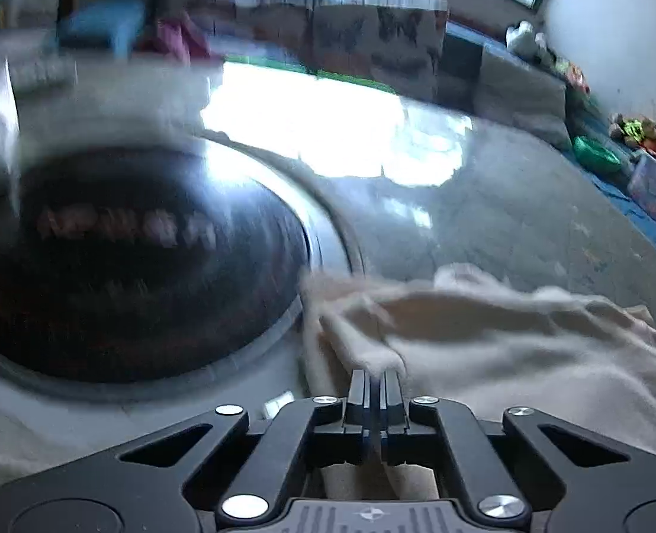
1. Depth estimate for point 276,505, please. I need it in centimeters. Tell me briefly.
Around 6.1 centimeters.
2. Which of point 597,206 and point 433,425 is at the front, depth-wise? Tell me briefly.
Point 433,425 is nearer the lens.
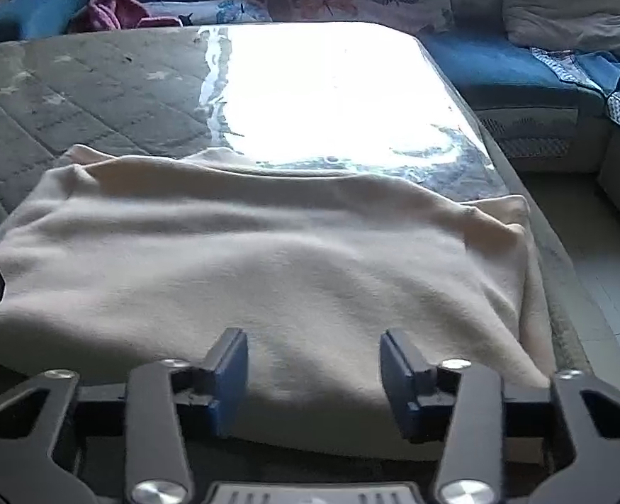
3. Depth estimate for point 501,130, please. I need it in centimeters. Tell me briefly.
Around 141.6 centimeters.
4. Which of point 302,288 and point 217,139 is at the front, depth-wise? Tell me briefly.
Point 302,288 is nearer the lens.
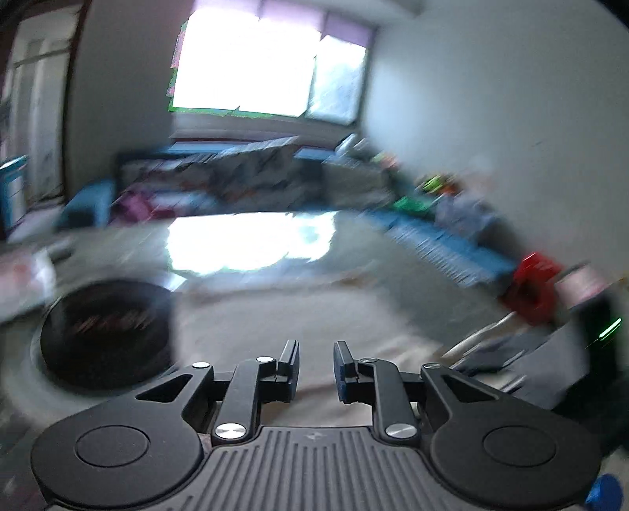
5. Depth estimate for point 99,256, please. I need it in centimeters. Tell me briefly.
Around 41.0 centimeters.
6. Which of point 127,276 and point 383,186 is at the front, depth-wise? Tell me briefly.
Point 127,276 is nearer the lens.
